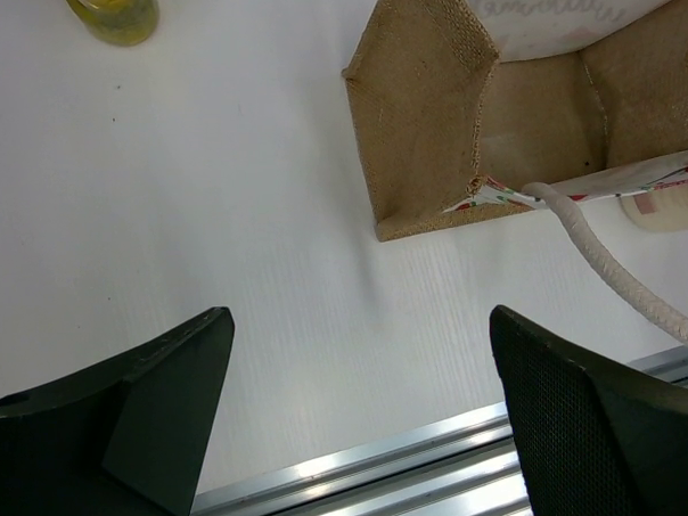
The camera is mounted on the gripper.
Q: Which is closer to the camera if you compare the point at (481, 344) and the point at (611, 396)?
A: the point at (611, 396)
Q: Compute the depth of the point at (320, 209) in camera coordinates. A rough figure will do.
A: around 35cm
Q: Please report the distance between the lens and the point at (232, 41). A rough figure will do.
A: around 34cm
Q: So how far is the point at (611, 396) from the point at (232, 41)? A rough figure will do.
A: around 35cm
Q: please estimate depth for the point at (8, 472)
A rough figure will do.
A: around 6cm
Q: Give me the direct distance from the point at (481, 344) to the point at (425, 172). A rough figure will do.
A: around 16cm
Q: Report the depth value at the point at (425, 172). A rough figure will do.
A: around 28cm
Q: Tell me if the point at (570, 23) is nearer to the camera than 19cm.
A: nope
